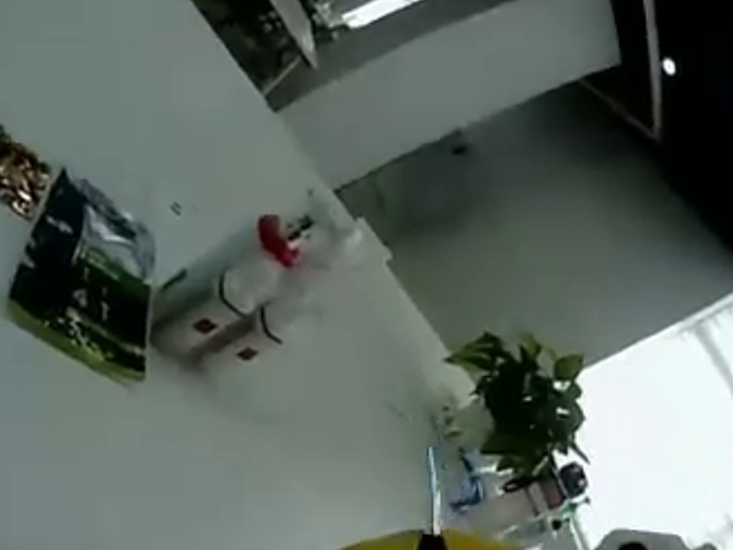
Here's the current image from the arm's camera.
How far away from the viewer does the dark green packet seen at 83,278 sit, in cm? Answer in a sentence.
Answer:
In this image, the depth of the dark green packet seen at 83,278 is roughly 29.7 centimetres.
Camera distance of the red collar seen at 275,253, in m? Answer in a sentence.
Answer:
From the viewpoint of this photo, the red collar seen at 275,253 is 0.342 metres away.
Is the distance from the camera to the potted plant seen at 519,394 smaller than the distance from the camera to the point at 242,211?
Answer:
No
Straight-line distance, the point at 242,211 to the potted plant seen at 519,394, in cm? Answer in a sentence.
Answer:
As the crow flies, the point at 242,211 to the potted plant seen at 519,394 is 71.5 centimetres.
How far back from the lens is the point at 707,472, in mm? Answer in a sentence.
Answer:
The estimated depth of the point at 707,472 from the camera is 1733 millimetres.
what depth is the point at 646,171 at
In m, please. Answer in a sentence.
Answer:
The range from the camera to the point at 646,171 is 2.818 metres.
